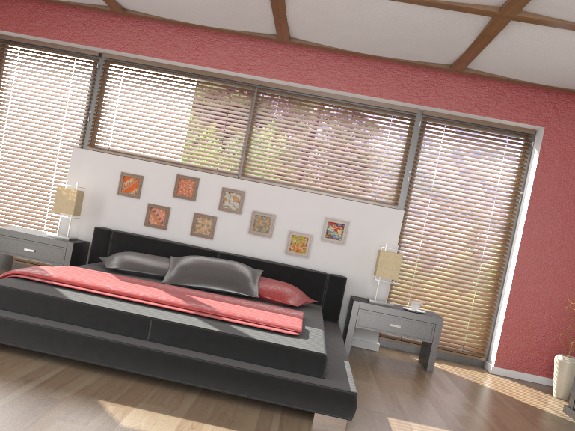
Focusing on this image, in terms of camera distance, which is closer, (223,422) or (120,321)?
(223,422)

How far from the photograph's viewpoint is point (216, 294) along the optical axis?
442cm

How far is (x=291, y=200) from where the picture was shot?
5.63 metres

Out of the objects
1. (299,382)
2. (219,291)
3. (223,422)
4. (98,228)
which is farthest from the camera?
(98,228)

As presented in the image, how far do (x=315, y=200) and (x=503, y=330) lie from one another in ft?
6.29

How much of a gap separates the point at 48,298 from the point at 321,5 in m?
2.55

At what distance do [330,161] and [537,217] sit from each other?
1.79 meters

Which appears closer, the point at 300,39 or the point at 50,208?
the point at 300,39

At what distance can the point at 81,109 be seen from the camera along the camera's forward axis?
6.06 meters

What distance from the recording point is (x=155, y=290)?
3961 mm

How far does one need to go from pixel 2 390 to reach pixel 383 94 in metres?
4.03

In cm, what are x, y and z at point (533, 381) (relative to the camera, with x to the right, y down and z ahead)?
(206, 139, 561)

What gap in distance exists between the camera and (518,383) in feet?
17.8

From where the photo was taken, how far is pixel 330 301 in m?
5.42

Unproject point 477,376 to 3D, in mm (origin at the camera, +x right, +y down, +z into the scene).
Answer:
(1518, 1291, 5344)

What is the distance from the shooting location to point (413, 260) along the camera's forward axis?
5862mm

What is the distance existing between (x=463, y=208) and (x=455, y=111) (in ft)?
2.73

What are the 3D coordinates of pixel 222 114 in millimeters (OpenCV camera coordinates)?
(-582, -897, 5940)

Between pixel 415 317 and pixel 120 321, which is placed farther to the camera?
pixel 415 317

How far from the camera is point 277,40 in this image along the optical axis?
18.1 ft

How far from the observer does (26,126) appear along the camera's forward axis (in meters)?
6.07

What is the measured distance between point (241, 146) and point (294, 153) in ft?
1.60

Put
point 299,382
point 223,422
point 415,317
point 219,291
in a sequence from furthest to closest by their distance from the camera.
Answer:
point 415,317 > point 219,291 > point 299,382 > point 223,422
